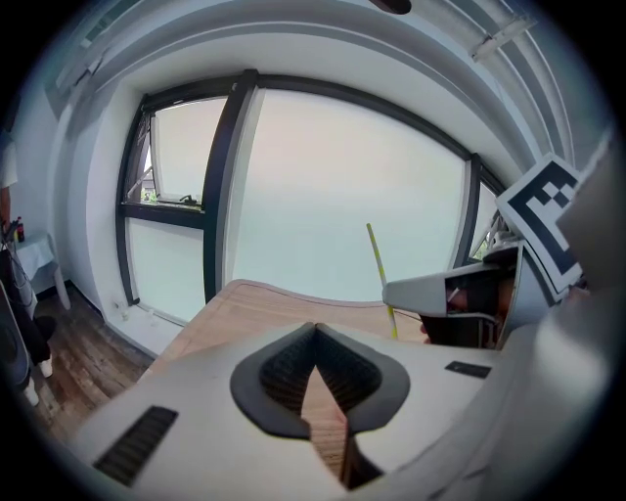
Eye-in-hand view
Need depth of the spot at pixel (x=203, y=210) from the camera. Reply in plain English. Around 63.5cm.
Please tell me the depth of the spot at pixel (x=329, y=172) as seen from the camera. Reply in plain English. The spot at pixel (x=329, y=172) sits about 72.6cm away.
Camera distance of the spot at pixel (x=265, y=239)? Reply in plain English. The depth is 77.9cm.
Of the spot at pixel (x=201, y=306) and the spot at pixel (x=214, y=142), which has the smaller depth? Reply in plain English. The spot at pixel (x=214, y=142) sits closer.
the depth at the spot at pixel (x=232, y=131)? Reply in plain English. 55.6cm from the camera.
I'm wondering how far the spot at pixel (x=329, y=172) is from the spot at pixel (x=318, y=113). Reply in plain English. My estimate is 36.7cm.
